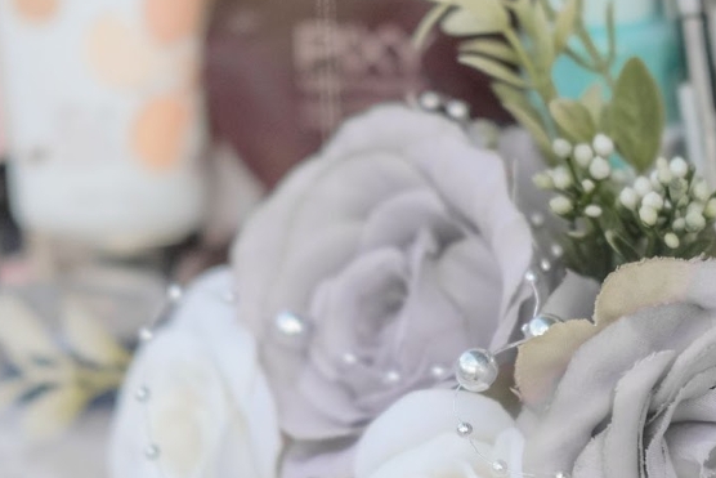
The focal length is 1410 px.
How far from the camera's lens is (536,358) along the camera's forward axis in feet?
1.05

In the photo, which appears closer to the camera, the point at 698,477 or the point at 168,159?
the point at 698,477

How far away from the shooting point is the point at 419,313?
0.37 meters

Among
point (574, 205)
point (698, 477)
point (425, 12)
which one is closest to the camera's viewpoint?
point (698, 477)

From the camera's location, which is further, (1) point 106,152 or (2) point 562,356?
(1) point 106,152

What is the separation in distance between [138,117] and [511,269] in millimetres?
210

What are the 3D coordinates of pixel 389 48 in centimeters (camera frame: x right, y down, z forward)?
(1, -6, 46)

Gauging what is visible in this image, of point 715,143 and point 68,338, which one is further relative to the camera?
point 68,338

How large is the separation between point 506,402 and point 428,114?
85mm

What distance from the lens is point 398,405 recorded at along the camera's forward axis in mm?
355

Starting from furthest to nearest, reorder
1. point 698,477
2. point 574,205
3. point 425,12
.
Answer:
point 425,12
point 574,205
point 698,477

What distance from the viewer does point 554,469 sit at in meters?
0.31

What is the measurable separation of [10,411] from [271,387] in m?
0.15

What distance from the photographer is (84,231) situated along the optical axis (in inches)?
21.2

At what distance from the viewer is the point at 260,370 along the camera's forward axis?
398mm

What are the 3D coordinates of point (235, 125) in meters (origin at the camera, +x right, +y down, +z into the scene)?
(-0.04, -0.04, 0.51)

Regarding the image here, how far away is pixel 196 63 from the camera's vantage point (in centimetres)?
51

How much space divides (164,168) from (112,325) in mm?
60

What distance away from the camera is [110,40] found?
0.50m

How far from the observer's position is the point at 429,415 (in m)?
0.35

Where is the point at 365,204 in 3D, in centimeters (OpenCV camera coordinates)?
(0, -1, 39)

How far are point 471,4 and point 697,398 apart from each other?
14 cm

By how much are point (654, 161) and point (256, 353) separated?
0.12 m
